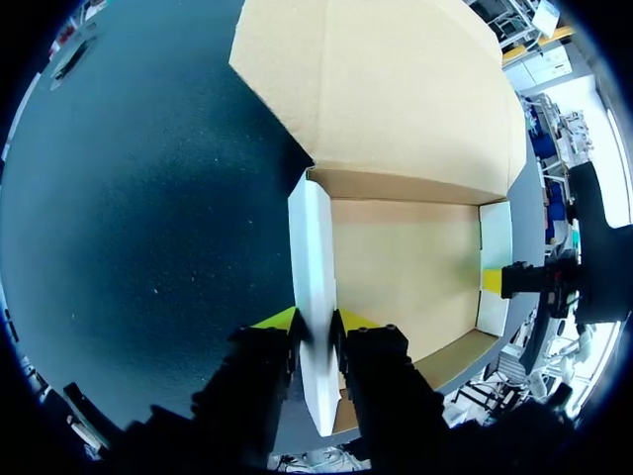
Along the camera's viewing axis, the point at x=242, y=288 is 0.11 m out.
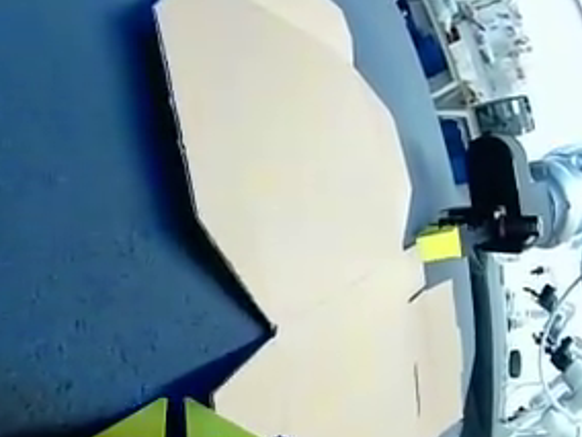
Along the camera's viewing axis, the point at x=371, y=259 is 0.24 m out.
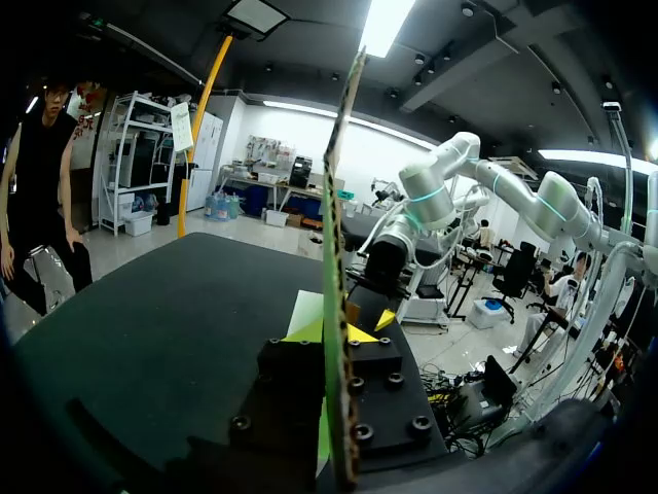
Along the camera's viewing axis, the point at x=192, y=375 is 0.21 m out.
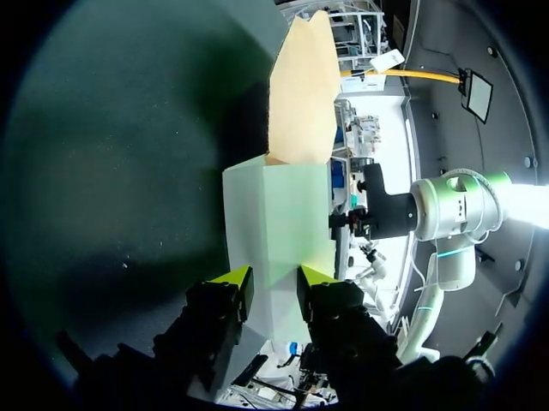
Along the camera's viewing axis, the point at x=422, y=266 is 3.41 m out.
